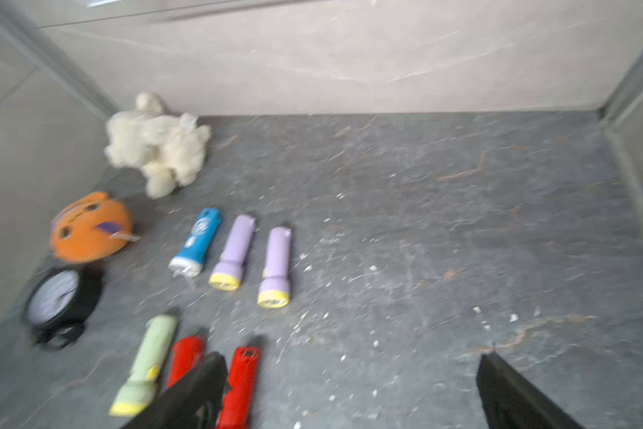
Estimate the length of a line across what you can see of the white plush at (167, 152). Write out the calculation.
Physical size ≈ 21.0 cm
Opposite edges: (120, 112), (196, 176)
Size in pixels = √((196 - 120)² + (176 - 112)²) = 99 px
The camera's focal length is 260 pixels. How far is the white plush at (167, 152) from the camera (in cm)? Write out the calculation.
Depth = focal length · physical size / size in pixels = 260 · 21.0 / 99 = 55.2 cm
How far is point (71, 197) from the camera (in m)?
0.66
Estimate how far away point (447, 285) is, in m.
0.39
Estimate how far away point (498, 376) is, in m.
0.08
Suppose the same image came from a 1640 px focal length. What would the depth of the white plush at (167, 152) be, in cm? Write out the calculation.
Depth = focal length · physical size / size in pixels = 1640 · 21.0 / 99 = 347.9 cm
